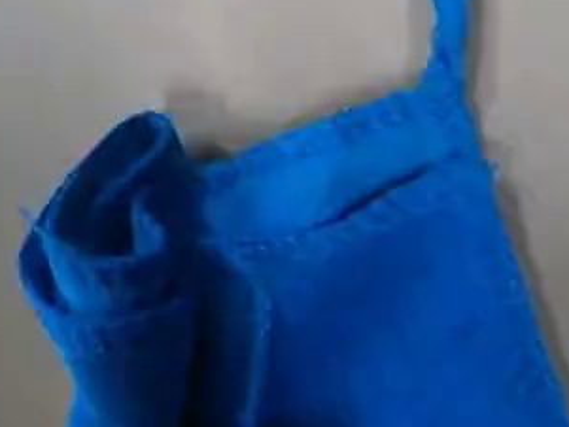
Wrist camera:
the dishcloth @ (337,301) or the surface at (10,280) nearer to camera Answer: dishcloth @ (337,301)
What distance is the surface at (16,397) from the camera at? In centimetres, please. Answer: 19.0
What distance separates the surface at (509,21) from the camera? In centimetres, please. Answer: 13.6
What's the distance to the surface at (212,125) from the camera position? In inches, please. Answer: 6.3
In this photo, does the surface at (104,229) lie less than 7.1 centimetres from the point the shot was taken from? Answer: No
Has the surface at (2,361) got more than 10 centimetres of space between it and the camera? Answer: Yes
